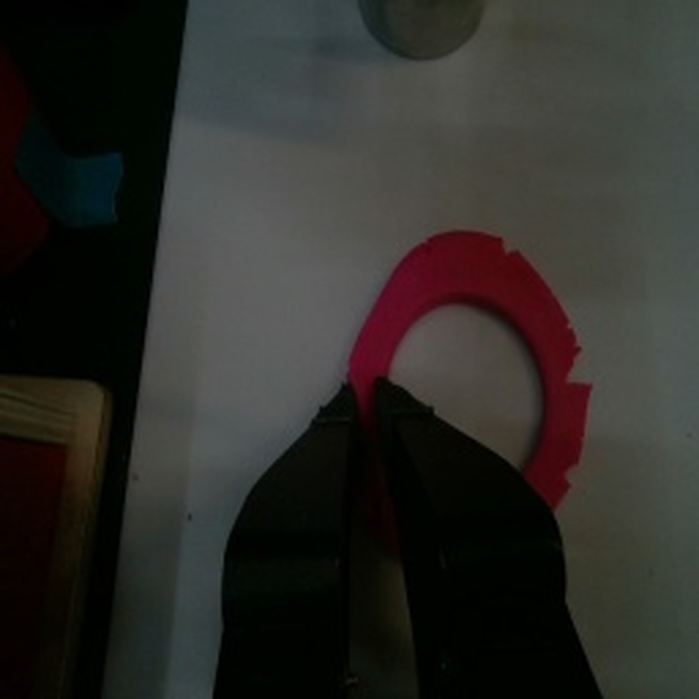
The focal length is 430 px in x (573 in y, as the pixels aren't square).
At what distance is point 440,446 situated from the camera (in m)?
0.102

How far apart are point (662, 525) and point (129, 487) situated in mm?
171

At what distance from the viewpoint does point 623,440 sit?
0.139 m

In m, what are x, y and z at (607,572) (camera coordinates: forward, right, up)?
(0.133, 0.081, -0.052)

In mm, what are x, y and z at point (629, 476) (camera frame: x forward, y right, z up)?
(137, 91, -31)

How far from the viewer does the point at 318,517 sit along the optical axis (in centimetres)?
7.9

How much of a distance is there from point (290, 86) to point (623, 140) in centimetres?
12.4

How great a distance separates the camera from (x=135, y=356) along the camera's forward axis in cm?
14.1

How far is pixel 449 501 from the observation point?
80 mm

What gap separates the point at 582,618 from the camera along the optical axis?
5.13 inches

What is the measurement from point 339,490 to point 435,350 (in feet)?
0.218

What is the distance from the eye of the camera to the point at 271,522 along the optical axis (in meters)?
0.077

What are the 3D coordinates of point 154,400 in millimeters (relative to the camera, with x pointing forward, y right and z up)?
(139, -64, -12)

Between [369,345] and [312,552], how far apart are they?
73 millimetres

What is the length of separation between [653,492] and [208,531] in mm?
143

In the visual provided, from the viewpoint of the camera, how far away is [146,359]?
141 millimetres

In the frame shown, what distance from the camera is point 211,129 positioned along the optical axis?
15.4 cm

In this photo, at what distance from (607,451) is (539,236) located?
5.9 centimetres
